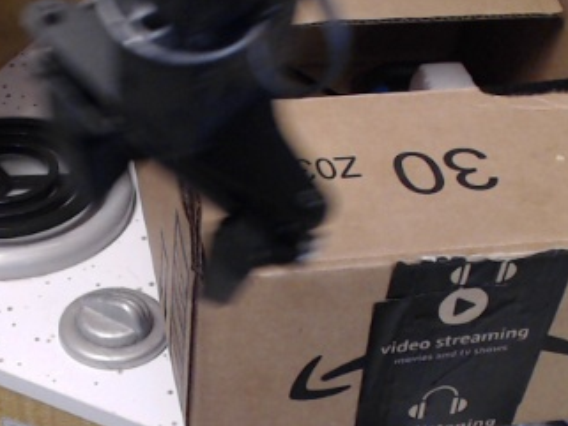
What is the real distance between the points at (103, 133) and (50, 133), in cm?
1.9
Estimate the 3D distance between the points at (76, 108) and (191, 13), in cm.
8.6
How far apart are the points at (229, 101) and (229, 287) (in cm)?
6.0
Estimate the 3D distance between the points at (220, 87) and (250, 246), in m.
0.046
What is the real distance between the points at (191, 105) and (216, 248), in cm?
5.2
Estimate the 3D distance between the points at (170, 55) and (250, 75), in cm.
4.4
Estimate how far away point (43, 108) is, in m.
0.322
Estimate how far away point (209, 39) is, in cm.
25.0
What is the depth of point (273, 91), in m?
0.300
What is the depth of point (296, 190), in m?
0.289
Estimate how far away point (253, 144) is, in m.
0.294
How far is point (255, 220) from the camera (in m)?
0.301
